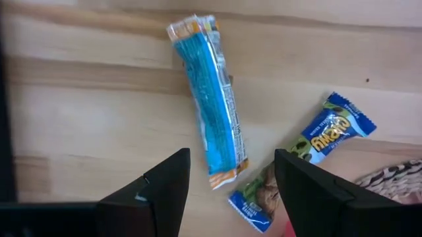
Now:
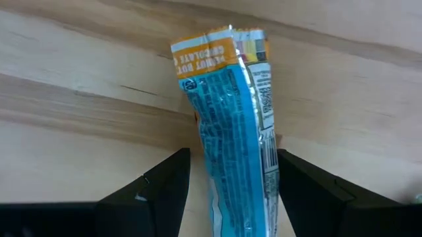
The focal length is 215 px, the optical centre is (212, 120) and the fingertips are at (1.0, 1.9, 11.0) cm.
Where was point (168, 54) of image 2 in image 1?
[162, 37]
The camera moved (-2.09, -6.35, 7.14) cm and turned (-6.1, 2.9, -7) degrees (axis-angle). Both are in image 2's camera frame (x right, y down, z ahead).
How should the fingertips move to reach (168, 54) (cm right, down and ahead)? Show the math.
Match in image 1: (162, 37)
Lens distortion: small
Without the rotation = (162, 37) rotated by (6.1, -2.9, 7) degrees = (160, 2)
Parallax in y = 2 - 54 = -52 px
Pixels from centre = 2 - 120 = -118 px
Depth = (focal length * move down - pixels from centre * move ahead) / parallax = (215 * (-6.35) - (-118) * 7.14) / (-52) = (-1365.25 - (-842.52)) / (-52) = -522.73 / (-52) = 10.1 cm
Right of the camera = (x - centre x) * depth / focal length = (168 - 212) * 10.1 / 215 = -2.1 cm
Down from the camera = (y - centre y) * depth / focal length = (54 - 120) * 10.1 / 215 = -3.1 cm
Offset = (right, down, depth) - fingertips = (-2.1, -3.1, 10.1) - (1.0, 1.9, 11.0) = (-3.1, -5.0, -0.9) cm
Between the fingers? no
